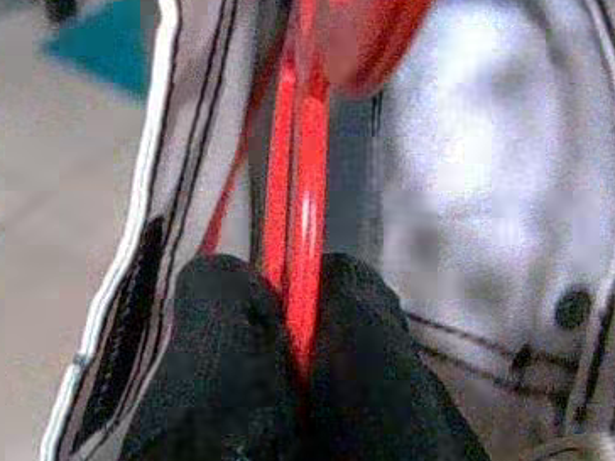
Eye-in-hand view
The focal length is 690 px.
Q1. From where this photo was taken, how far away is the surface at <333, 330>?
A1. approx. 7.6 centimeters

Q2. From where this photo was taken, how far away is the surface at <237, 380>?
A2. approx. 6.7 centimeters

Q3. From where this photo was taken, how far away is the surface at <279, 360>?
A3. approx. 7.1 centimeters

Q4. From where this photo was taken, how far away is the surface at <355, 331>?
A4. approx. 7.5 centimeters

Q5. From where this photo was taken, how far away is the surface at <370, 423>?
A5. approx. 6.6 centimeters

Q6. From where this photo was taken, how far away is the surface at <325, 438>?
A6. approx. 6.6 centimeters

